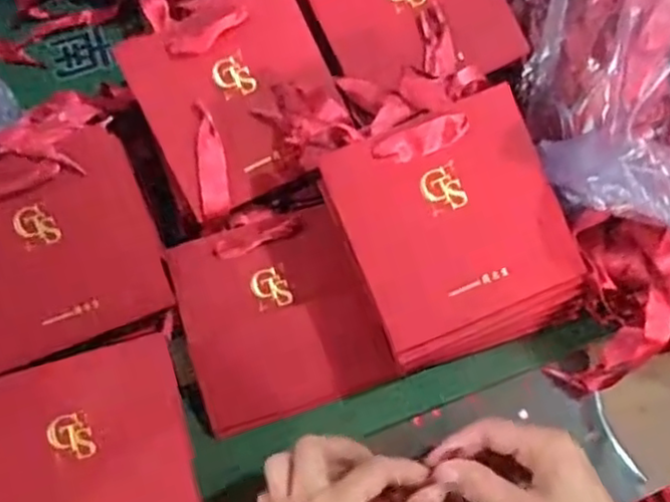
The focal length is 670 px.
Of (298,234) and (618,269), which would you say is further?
(298,234)

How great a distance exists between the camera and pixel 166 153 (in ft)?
1.582

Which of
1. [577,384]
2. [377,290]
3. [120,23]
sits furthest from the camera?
[120,23]

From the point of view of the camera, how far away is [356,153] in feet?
1.458

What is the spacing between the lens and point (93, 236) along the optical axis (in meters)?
0.481

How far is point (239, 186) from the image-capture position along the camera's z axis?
0.492 m

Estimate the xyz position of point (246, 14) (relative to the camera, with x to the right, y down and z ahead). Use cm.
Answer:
(-6.5, -17.5, 49.4)

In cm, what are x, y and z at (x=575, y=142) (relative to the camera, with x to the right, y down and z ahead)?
(16.5, -7.5, 45.9)

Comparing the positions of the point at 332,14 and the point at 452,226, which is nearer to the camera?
the point at 452,226

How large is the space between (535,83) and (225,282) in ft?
0.929

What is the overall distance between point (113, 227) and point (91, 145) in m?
0.060

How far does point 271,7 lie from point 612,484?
0.425 m

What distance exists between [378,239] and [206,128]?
155 millimetres

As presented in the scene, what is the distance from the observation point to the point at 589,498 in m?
0.380

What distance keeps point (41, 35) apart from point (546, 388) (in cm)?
55.2

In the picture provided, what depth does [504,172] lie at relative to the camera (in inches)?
17.61

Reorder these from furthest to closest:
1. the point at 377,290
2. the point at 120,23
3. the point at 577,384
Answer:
1. the point at 120,23
2. the point at 577,384
3. the point at 377,290

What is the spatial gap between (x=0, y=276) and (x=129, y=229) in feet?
0.301

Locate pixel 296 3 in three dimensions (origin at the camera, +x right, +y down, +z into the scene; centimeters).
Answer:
(-2.9, -18.7, 50.5)

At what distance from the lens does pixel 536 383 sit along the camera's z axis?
0.502 m

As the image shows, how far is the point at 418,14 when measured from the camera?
1.703 ft

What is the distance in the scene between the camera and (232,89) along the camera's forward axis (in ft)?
1.634
